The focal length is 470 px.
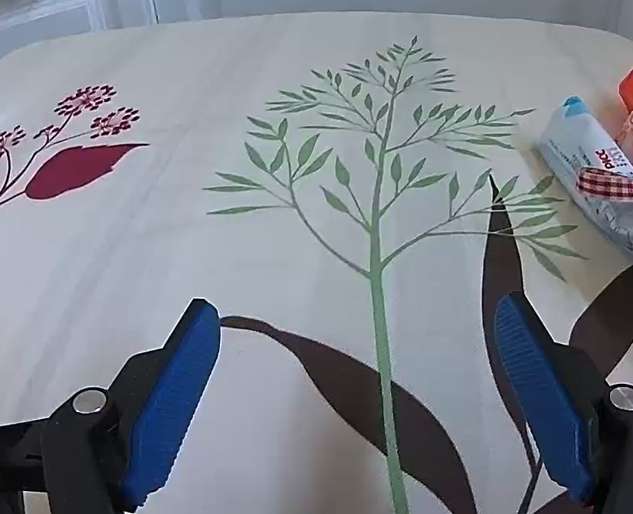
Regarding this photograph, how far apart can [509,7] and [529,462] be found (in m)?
0.732

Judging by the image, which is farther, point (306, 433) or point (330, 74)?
point (330, 74)

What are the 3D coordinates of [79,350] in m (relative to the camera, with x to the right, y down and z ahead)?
(-0.097, 0.041, 0.174)

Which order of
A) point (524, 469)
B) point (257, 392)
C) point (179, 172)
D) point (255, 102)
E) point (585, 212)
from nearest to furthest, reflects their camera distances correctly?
point (524, 469), point (257, 392), point (585, 212), point (179, 172), point (255, 102)

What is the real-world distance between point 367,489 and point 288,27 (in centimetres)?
40.4

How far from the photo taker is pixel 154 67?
1.217ft

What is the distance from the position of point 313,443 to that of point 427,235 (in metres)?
0.106

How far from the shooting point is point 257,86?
32.3cm

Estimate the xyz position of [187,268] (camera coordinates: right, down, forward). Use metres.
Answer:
(-0.057, 0.006, 0.202)

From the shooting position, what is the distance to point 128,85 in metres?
0.351

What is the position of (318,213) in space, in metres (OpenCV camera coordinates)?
(0.001, -0.021, 0.221)

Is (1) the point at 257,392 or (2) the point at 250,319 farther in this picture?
(2) the point at 250,319

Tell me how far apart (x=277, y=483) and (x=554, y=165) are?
0.672 feet

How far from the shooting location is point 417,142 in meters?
0.258

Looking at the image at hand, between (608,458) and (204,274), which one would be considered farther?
(204,274)

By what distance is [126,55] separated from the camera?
0.405 meters

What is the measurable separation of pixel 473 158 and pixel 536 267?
0.082 m

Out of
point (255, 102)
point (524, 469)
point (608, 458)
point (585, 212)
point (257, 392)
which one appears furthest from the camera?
point (255, 102)

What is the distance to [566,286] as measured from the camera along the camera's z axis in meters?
0.177

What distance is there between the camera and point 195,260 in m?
0.206

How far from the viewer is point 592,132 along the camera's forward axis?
203 millimetres

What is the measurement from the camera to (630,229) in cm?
16.4

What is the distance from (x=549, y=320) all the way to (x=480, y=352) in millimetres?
32
